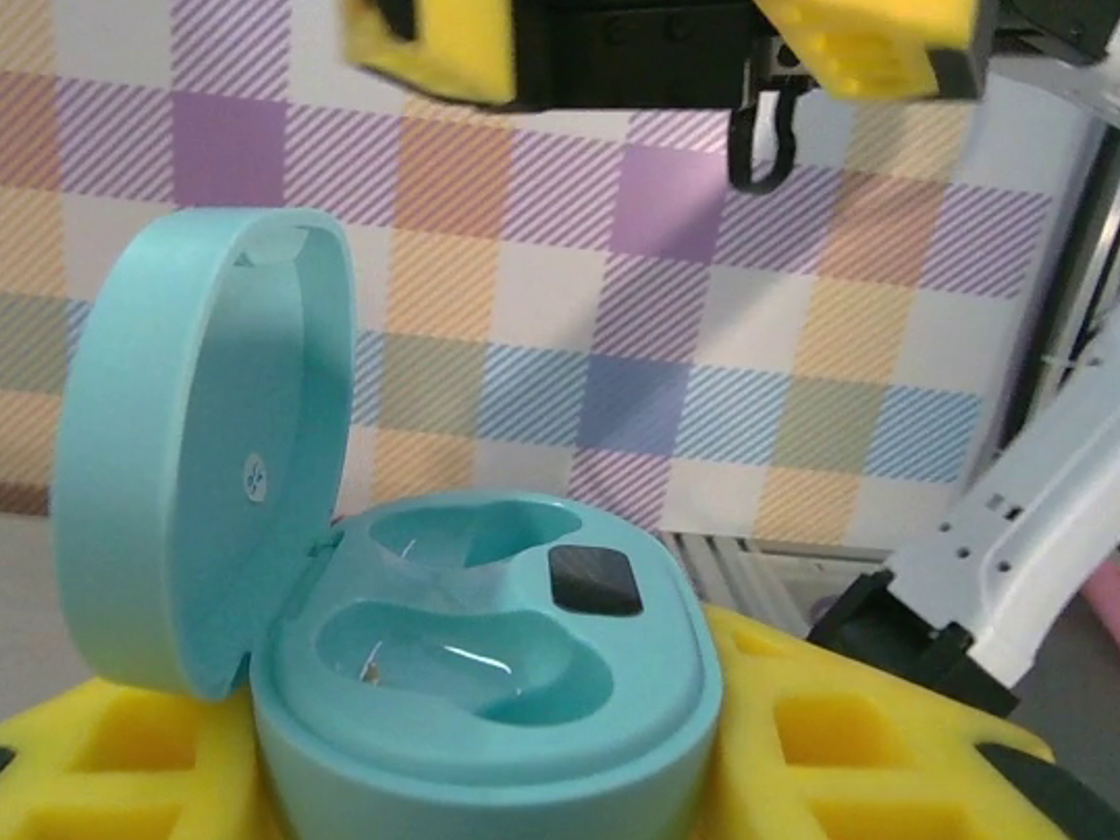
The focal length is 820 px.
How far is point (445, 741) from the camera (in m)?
0.054
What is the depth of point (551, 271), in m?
0.672
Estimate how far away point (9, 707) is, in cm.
46.9
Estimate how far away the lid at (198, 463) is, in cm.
6.3
